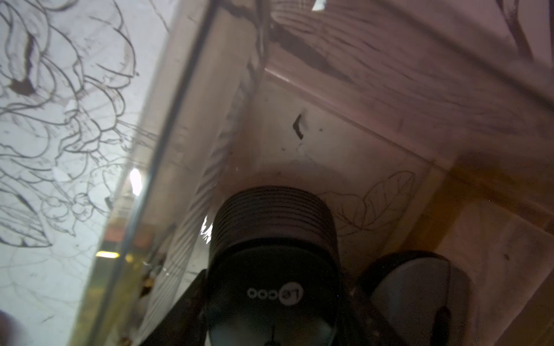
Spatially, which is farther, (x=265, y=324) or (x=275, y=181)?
(x=275, y=181)

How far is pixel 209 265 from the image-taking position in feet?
0.25

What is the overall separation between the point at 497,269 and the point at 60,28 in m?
0.29

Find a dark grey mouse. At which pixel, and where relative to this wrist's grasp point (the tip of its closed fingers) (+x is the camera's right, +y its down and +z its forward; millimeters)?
[411,293], offset (64, 3, -5)

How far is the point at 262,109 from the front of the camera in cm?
9.5

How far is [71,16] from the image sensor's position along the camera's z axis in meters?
0.08

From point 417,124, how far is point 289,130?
0.237 ft

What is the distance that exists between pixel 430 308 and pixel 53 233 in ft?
0.60

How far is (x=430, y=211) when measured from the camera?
123mm

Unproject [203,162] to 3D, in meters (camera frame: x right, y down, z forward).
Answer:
(-0.034, -0.003, 0.097)

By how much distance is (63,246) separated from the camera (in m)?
0.10

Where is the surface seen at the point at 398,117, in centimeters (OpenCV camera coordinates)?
(6.8, -2.6, 10.5)

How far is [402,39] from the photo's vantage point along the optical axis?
0.10 m

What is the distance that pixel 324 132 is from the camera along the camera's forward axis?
0.334 ft

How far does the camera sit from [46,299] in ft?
0.34

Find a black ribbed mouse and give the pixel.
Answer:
(271, 240)

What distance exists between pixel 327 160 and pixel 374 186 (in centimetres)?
3.3

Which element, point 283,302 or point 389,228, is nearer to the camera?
point 283,302
